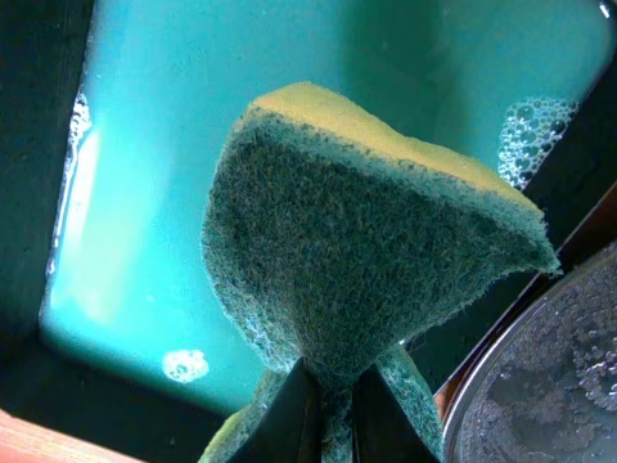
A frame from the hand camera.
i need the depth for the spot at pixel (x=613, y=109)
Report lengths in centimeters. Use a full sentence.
The distance between the lens and the spot at pixel (x=613, y=109) is 13.1 centimetres.

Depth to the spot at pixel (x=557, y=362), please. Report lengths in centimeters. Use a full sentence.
The distance between the lens and the spot at pixel (x=557, y=362) is 20.4 centimetres.

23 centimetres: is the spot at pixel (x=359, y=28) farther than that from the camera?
No

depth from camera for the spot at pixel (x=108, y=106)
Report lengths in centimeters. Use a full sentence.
Along the camera's viewing axis, the spot at pixel (x=108, y=106) is 17.0 centimetres out.

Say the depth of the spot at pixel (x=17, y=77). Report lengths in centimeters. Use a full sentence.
Judging by eye, the spot at pixel (x=17, y=77) is 14.0 centimetres from the camera.

